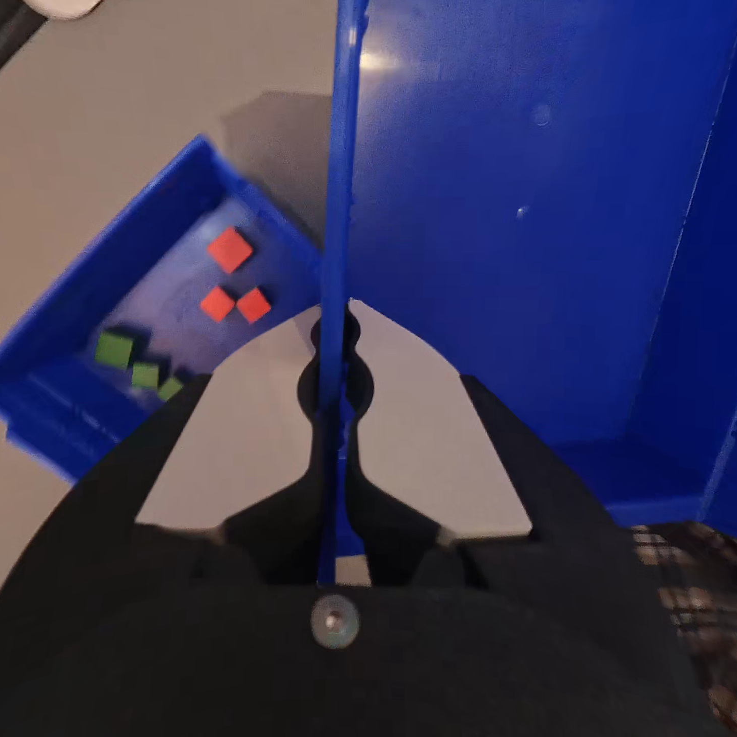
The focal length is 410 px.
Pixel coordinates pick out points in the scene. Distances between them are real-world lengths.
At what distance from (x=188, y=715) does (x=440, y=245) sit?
186 millimetres

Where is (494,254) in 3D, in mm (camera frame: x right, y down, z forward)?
(61, -57, 202)

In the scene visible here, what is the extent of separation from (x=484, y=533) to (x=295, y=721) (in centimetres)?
3.6

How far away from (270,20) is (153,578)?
1.211ft

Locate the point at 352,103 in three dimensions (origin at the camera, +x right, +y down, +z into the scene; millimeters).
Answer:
(-4, -60, 88)

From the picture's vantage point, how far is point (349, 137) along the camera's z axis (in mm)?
90

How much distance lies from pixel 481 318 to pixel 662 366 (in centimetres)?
10.7

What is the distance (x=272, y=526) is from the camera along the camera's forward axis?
6.9cm

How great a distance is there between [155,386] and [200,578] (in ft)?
0.99

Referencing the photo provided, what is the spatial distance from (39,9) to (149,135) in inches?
3.91

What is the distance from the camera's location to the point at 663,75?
18.6cm

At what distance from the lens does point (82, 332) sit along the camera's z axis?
29.8cm

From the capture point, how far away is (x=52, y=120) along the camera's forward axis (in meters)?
0.27

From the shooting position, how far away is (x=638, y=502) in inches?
8.52

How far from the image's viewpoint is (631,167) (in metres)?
0.20

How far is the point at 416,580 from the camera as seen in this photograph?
0.06 metres

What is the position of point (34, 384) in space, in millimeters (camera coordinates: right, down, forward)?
(-235, 11, 271)

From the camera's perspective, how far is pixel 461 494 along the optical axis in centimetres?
7.2
